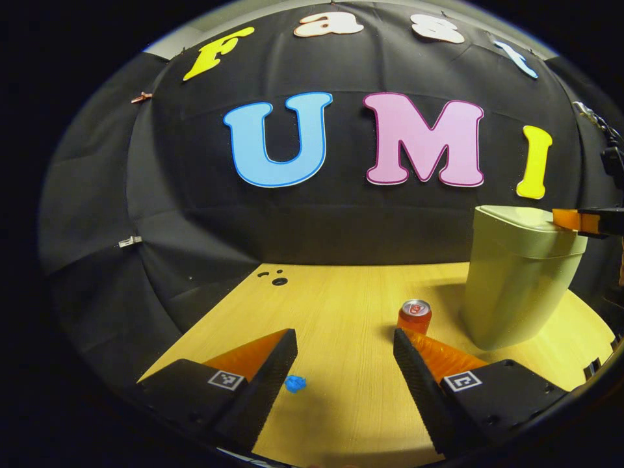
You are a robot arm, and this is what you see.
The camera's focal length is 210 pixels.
1. What's the camera depth reading for the tall pale-green plastic bin seen at <514, 286>? Answer in a sentence.
It's about 18.5 centimeters away.
2. I want to know how far the surface at <285, 107> is from the camera. Answer in a sentence.
The depth is 50.4 centimeters.
3. whats closer to the camera the surface at <241, 383> or the surface at <249, 330>
Answer in a sentence.
That's the surface at <241, 383>.
4. At what distance from the camera does the surface at <264, 353> appear? Tell me briefly.
10.6 centimeters, roughly.
5. Which of the surface at <459, 298> or the surface at <175, 203> is the shorter distance from the camera? Tell me briefly.
the surface at <459, 298>
6. Quick one: depth of the surface at <456, 162>? Tell me briefly.
Around 44.8 centimeters.
7. Please estimate how far the surface at <175, 203> lies from the tall pale-green plastic bin seen at <514, 286>. Answer in a sentence.
It comes to 99.3 centimeters.
